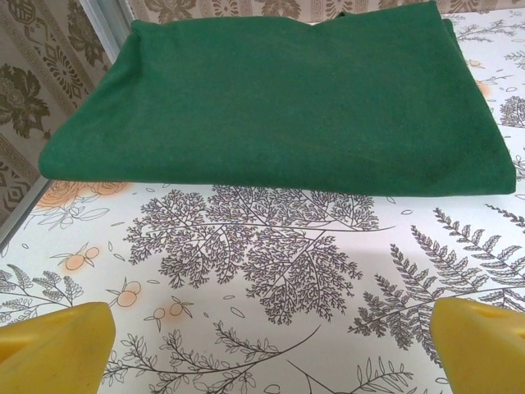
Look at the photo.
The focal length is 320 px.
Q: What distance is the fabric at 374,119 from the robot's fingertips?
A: about 0.168 m
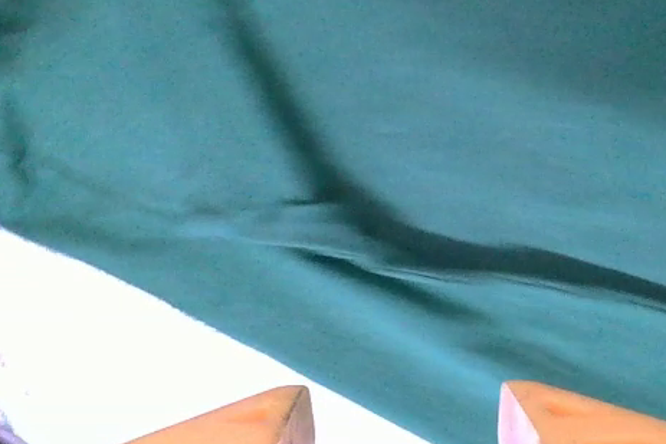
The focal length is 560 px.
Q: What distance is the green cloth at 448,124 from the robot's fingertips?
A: about 0.125 m
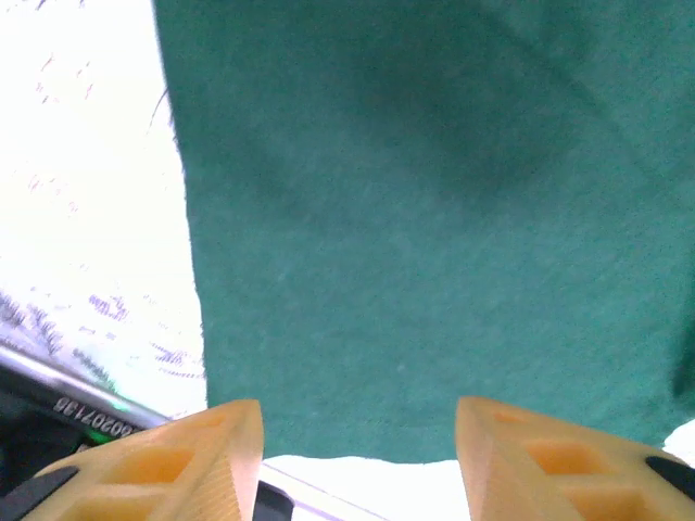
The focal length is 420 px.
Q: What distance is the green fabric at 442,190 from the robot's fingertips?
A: about 0.074 m
